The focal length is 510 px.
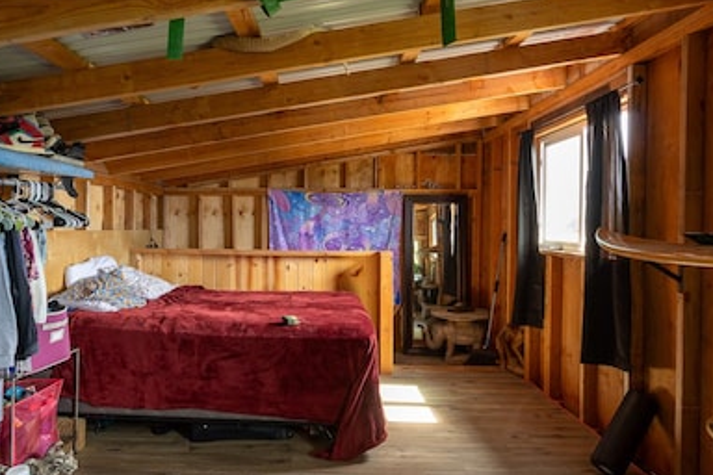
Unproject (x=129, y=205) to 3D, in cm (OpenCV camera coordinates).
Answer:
(-224, -32, 489)

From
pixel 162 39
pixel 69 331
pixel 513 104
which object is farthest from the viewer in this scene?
pixel 513 104

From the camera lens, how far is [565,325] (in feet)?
13.7

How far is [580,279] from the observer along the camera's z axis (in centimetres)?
389

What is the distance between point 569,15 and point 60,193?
3420 millimetres

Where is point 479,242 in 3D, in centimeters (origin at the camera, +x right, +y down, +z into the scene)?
(139, 4, 591)

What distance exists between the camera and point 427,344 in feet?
19.1

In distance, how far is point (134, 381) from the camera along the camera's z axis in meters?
3.02

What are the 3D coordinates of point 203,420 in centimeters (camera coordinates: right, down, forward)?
(-93, 110, 306)

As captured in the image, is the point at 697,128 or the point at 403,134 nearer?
the point at 697,128

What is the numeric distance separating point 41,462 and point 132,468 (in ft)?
1.54

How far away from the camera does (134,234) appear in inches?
196

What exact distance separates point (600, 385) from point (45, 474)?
11.0ft

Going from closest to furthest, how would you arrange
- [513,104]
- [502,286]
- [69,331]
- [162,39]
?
[162,39], [69,331], [513,104], [502,286]

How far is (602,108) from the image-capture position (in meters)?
3.26

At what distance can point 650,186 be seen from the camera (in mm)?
3022

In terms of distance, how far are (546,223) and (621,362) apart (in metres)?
1.71

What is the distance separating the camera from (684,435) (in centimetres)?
264

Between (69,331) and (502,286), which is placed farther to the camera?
(502,286)

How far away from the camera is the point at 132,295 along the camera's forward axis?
357 centimetres

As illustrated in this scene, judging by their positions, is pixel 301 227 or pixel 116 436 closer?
pixel 116 436

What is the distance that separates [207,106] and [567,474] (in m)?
3.04

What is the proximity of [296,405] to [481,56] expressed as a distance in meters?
2.44
